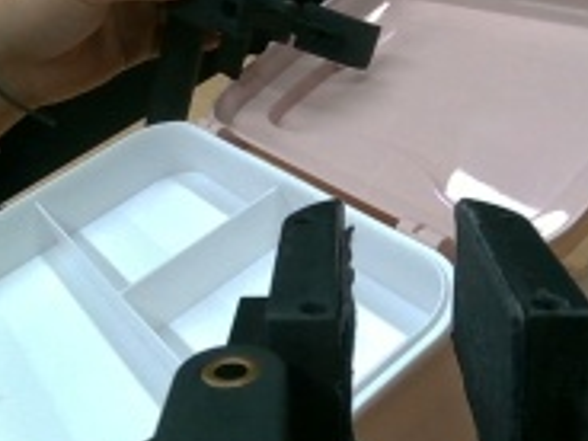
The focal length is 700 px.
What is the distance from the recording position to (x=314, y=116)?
1.170ft

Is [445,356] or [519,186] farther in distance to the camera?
[519,186]

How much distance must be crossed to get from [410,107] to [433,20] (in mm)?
72

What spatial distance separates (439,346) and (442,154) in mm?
126

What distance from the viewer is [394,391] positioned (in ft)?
0.607

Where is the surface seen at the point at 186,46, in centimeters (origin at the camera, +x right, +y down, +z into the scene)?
(-5.8, -9.6, 38.7)

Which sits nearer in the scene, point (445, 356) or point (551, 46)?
point (445, 356)

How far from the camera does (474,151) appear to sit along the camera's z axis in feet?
0.953

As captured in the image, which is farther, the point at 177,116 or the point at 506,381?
the point at 177,116

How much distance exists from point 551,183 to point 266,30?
15.7 centimetres

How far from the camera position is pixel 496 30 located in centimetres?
34.2

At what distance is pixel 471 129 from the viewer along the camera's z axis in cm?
30.1

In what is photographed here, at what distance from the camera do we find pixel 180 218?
12.70 inches

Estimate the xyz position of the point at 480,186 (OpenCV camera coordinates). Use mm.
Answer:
(76, -14, 275)

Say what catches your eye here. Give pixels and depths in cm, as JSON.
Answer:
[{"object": "lid", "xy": [516, 65], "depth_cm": 31.8}]

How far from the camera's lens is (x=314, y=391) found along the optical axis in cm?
7.4

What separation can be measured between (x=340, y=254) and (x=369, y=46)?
0.270m

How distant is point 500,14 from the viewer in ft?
1.150
